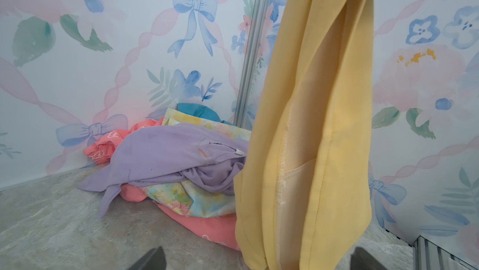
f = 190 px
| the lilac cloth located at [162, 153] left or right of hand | Left |
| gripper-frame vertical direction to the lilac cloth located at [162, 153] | Down |
